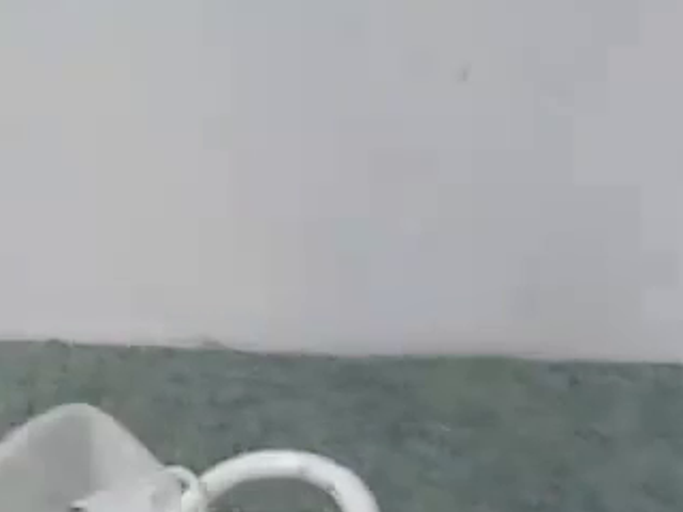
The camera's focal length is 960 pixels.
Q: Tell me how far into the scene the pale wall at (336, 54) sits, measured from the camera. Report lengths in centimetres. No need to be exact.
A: approx. 35 centimeters
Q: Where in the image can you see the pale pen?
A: I can't answer that: there isn't a pale pen in the photo.
